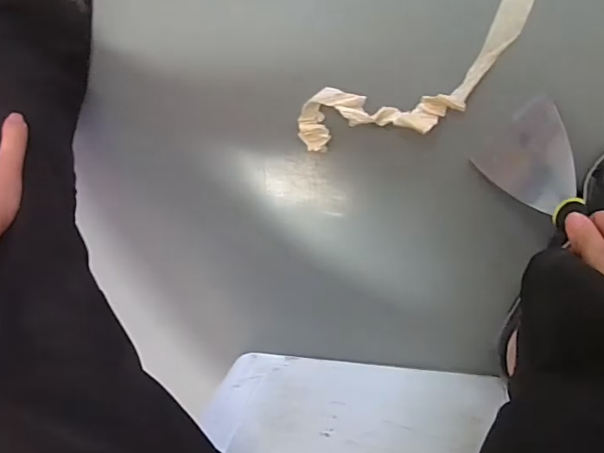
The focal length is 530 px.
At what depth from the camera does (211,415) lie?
532mm

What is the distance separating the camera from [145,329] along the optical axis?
62.1 cm

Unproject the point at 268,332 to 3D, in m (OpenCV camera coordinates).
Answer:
(-0.037, 0.119, 0.589)

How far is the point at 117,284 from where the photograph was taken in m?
0.603

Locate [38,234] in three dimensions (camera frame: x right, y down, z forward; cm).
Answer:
(-21.5, 0.2, 40.0)

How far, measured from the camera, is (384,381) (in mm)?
560

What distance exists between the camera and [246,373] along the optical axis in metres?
0.594

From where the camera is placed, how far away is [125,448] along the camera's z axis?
1.242 feet

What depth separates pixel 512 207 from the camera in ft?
1.523

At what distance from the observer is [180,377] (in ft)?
2.061

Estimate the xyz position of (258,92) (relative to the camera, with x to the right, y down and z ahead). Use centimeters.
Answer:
(-3.9, -13.2, 51.1)

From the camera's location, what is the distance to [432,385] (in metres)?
0.556

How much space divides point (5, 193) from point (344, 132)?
0.305 meters
